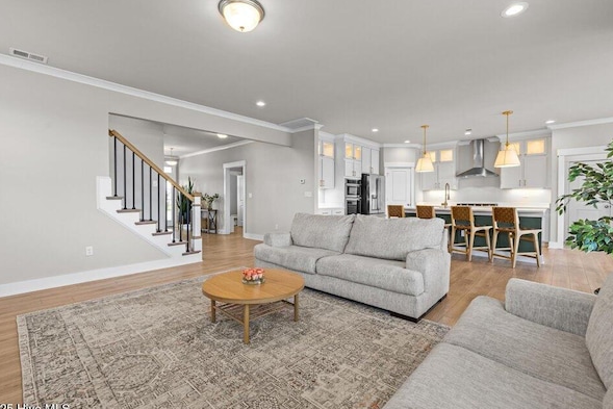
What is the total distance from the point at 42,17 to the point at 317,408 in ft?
12.3

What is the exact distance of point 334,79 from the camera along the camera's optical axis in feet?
12.8

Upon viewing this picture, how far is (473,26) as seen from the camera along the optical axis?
2.66 m

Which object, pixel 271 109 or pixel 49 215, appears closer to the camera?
pixel 49 215

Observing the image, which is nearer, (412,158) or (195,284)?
(195,284)

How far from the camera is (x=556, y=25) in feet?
8.67

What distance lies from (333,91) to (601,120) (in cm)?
553

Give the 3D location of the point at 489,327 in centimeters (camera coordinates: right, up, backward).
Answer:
(94, -63, -148)

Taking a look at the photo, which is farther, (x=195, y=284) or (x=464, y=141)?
(x=464, y=141)

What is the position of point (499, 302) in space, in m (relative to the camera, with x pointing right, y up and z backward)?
(1.21, -0.62, -1.82)

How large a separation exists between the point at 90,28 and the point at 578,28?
4.52 metres

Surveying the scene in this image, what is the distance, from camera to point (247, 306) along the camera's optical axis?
7.04 ft

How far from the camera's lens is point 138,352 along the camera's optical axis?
6.69ft

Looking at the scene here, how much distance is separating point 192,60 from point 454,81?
3360 millimetres

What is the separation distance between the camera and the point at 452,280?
3.82m

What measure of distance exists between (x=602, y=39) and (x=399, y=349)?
3.58m

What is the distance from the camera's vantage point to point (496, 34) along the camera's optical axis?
110 inches

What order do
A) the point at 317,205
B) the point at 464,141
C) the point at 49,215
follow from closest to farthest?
1. the point at 49,215
2. the point at 317,205
3. the point at 464,141

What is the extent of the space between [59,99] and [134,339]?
10.6 ft

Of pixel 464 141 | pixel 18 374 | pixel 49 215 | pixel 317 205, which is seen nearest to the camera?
pixel 18 374

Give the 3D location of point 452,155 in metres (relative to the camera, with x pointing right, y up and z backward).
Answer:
(4.05, 1.35, -8.07)

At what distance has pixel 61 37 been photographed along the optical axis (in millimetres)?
2873

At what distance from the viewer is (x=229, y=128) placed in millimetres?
5474
